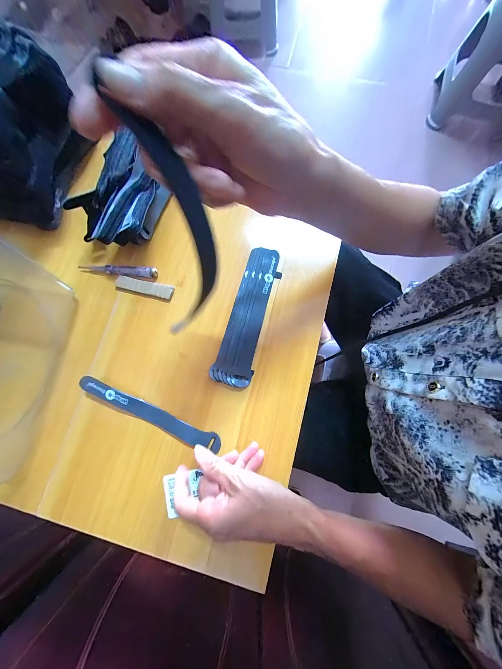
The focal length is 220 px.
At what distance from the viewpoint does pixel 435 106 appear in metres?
0.890

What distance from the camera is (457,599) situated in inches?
8.07

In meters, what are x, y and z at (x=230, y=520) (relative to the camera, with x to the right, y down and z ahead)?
(-0.018, 0.169, 0.204)

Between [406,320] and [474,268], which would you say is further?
[406,320]

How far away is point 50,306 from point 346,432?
0.547 m

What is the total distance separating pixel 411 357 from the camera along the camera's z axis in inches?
10.20

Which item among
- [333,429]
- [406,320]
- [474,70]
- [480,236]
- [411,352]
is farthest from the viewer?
[474,70]

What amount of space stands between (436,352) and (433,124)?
122.4 cm

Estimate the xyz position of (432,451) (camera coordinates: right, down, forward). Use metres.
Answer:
(0.169, 0.109, 0.209)

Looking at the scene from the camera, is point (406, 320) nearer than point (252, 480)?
No

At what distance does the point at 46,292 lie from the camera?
0.336 meters

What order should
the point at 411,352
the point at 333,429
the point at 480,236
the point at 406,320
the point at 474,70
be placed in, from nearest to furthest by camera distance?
the point at 480,236
the point at 411,352
the point at 406,320
the point at 333,429
the point at 474,70

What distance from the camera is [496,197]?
193mm

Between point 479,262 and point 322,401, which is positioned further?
point 322,401

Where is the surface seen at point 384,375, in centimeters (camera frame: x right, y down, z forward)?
(16.7, 5.2, 28.1)

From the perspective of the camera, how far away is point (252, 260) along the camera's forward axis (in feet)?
1.081

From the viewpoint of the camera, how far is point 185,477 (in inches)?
10.19

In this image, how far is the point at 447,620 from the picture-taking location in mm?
207

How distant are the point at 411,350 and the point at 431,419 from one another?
76mm

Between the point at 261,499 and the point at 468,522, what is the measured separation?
0.162 metres

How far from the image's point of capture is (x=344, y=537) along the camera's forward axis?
213 millimetres

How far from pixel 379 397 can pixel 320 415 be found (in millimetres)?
193

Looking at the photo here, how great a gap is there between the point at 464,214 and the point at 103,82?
0.290 metres
